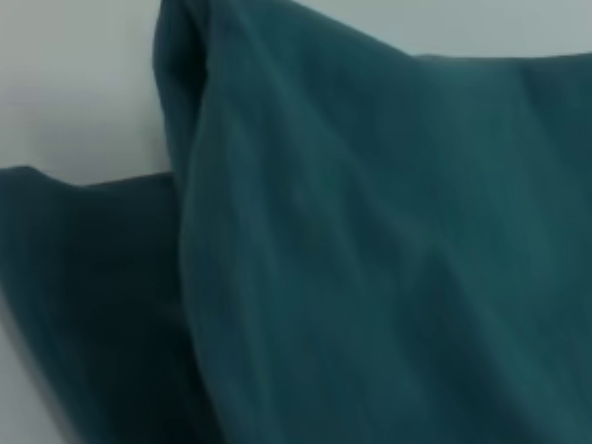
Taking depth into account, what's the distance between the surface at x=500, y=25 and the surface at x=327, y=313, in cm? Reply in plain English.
The distance from the surface at x=500, y=25 to the surface at x=327, y=313 is 20.8 cm.

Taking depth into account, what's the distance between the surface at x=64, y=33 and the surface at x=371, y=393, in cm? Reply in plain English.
The distance from the surface at x=64, y=33 to the surface at x=371, y=393 is 15.0 cm.

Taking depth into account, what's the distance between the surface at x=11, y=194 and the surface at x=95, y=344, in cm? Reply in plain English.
The distance from the surface at x=11, y=194 to the surface at x=95, y=344 is 4.4 cm.

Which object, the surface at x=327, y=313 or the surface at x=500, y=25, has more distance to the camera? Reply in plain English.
Comparing how far the surface at x=327, y=313 and the surface at x=500, y=25 are from the camera, the farther is the surface at x=500, y=25.

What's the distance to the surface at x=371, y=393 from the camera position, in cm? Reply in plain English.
The range from the camera to the surface at x=371, y=393 is 23.9 cm.

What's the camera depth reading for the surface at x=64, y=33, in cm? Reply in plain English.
The z-distance from the camera to the surface at x=64, y=33 is 33.9 cm.

